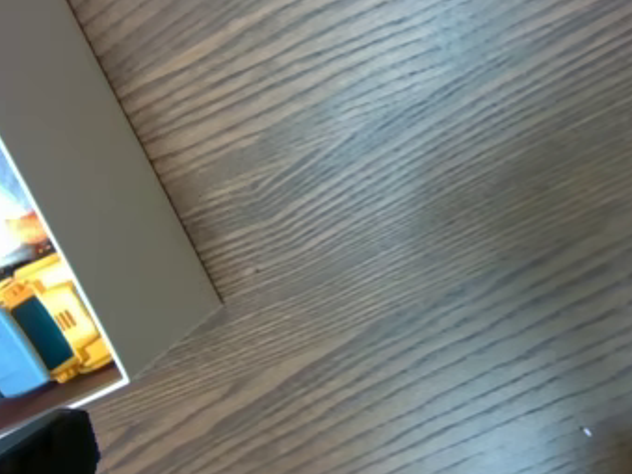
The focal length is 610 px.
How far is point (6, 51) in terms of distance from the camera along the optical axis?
0.26 metres

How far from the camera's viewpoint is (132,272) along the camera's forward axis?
0.27 metres

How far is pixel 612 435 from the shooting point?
0.29m

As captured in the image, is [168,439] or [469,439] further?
[168,439]

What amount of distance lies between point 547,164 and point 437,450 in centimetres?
15.8

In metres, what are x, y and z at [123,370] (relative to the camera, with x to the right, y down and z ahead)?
(-0.072, 0.051, 0.237)

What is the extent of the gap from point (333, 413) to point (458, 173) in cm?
14.3

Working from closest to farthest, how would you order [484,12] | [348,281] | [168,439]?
[484,12]
[348,281]
[168,439]

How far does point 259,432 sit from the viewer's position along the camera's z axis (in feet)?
1.11

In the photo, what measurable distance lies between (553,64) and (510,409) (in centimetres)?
16.9

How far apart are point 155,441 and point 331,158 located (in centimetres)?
19.5

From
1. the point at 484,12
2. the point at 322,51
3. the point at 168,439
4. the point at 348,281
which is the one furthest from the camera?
the point at 168,439

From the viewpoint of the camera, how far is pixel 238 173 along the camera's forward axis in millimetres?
309

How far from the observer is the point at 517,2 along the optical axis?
0.26 m

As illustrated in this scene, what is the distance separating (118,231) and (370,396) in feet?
0.49

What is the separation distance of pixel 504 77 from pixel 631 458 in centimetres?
19.7

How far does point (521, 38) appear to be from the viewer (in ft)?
0.85

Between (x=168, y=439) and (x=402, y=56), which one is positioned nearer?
(x=402, y=56)

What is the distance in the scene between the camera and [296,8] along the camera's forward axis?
283 mm

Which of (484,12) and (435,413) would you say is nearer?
(484,12)

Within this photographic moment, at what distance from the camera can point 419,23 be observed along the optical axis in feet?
0.89

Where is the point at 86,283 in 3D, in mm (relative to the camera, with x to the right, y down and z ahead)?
(-87, 18, 240)

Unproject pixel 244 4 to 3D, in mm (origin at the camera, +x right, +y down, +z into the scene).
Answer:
(-33, -111, 289)
